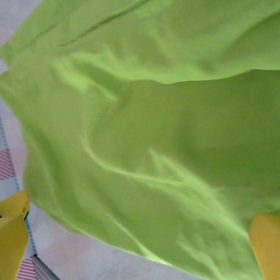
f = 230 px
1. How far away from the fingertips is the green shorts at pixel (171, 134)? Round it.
The green shorts at pixel (171, 134) is 7 cm away.
